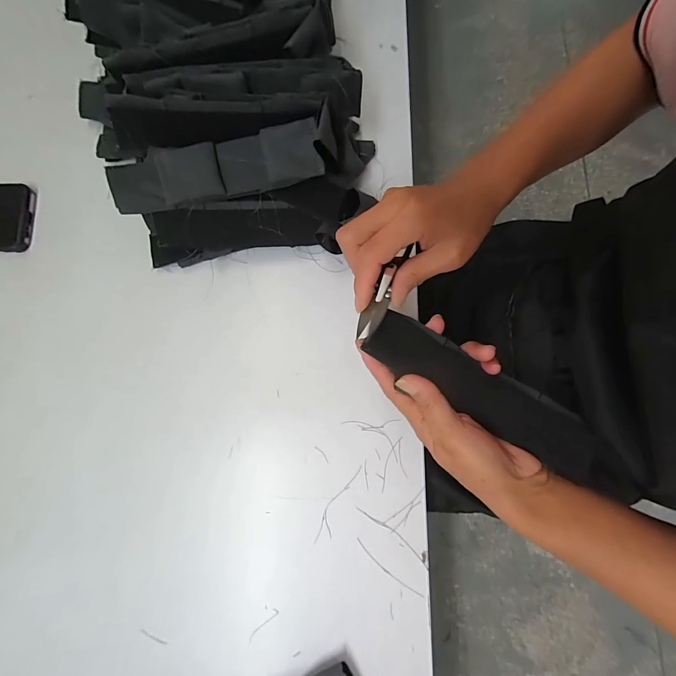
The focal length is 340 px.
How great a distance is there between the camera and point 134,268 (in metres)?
0.379

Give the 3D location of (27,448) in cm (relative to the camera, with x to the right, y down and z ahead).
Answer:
(-31.7, 11.4, 36.5)

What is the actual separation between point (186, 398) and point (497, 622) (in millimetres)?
1241

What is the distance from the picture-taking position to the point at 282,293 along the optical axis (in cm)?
37.3

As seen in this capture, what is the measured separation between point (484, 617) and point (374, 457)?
3.552 feet

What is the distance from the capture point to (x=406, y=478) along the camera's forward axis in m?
0.337

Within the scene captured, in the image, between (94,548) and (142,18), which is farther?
(94,548)

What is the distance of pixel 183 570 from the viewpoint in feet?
1.098

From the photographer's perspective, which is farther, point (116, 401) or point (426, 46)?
point (426, 46)

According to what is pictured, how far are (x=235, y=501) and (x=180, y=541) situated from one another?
2.46 inches

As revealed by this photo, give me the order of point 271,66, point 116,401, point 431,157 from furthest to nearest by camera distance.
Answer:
point 431,157
point 116,401
point 271,66

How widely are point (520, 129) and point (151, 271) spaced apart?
372mm

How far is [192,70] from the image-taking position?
293 mm

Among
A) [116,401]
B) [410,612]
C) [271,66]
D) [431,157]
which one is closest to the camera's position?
[271,66]

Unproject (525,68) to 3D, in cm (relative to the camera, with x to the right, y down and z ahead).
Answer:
(70.9, -101.5, 126.5)

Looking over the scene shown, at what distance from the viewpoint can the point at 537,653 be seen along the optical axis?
1.043 metres

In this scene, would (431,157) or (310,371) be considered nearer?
(310,371)

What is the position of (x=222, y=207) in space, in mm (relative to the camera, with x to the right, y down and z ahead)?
(-112, -127, 340)

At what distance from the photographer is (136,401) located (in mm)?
359

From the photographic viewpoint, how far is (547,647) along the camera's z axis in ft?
3.339

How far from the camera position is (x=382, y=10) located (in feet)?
1.475

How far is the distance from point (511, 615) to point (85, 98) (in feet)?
4.912

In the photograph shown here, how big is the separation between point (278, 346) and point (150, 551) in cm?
22.7
